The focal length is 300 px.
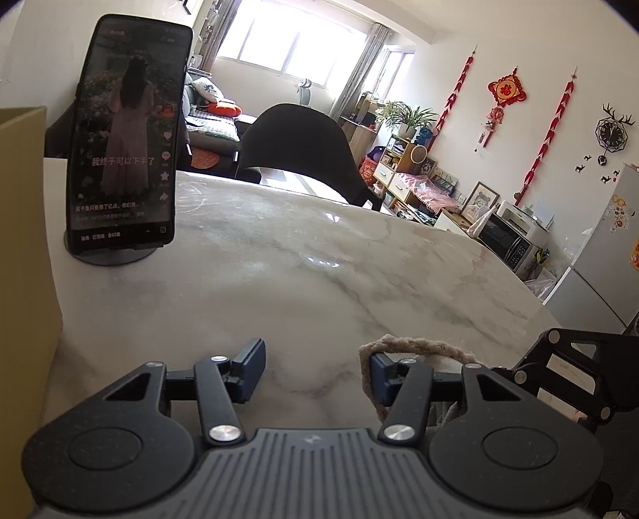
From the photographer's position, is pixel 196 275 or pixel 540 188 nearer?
pixel 196 275

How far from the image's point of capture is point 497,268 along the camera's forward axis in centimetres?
60.3

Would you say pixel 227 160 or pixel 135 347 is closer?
pixel 135 347

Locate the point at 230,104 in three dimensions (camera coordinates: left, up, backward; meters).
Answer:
(0.925, 1.930, -2.859)

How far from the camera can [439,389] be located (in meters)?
0.093

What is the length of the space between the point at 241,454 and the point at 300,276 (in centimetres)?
24.0

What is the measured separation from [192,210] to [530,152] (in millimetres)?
2809

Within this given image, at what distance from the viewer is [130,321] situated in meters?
0.173

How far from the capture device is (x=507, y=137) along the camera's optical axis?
84.16 inches

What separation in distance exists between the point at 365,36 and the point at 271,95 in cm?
195.1

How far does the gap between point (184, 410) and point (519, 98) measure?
3246mm

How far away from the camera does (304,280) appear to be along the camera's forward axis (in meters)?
0.287

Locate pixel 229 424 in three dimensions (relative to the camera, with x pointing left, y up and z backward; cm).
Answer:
(2.1, -3.8, -6.7)

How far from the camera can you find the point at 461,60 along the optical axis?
252.4cm

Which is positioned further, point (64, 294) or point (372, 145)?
point (372, 145)

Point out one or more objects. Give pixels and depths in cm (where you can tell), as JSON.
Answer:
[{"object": "white marble table", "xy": [279, 279], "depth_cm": 27.3}, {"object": "black chair", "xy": [300, 144], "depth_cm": 98.9}, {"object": "black phone", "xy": [126, 135], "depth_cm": 15.7}, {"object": "tan cardboard box", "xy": [24, 248]}, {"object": "braided rope handle", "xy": [415, 346]}]

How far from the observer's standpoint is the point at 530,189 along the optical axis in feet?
6.438

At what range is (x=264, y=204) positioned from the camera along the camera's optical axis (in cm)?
39.1
